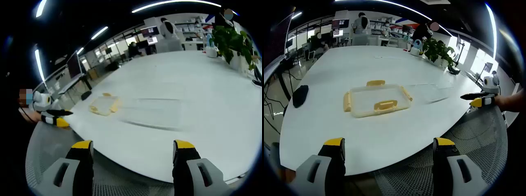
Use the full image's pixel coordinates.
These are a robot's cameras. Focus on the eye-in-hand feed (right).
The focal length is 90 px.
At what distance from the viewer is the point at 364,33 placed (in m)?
1.846

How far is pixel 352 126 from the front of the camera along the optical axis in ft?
0.574

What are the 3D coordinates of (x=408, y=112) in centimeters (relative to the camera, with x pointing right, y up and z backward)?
(4.4, -3.7, -24.2)

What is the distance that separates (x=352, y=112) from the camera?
0.664 feet

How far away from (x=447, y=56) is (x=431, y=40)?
0.235 metres

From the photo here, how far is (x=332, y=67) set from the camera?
37.0 centimetres

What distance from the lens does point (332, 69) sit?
0.352 metres

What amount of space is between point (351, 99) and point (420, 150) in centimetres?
22.6

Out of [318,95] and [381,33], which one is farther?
[381,33]

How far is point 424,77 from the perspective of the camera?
0.452 m

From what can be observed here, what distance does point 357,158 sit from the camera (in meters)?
0.125

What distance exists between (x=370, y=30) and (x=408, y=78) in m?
3.084

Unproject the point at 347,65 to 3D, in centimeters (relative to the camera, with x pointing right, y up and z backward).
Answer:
(-24.8, 18.7, -40.7)

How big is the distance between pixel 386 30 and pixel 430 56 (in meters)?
4.247

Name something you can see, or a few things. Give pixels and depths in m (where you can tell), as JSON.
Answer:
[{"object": "potted plant", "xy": [438, 48], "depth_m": 0.644}, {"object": "grey mesh chair", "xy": [477, 139]}, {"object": "clear plastic container", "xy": [376, 100]}, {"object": "white table", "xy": [386, 65], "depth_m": 0.474}, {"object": "small bottle", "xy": [417, 46], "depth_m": 0.876}]

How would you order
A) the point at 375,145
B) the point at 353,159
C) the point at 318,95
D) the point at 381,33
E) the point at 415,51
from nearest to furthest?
the point at 353,159 < the point at 375,145 < the point at 318,95 < the point at 415,51 < the point at 381,33

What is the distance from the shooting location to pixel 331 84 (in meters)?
0.261

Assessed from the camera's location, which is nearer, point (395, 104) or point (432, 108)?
point (395, 104)
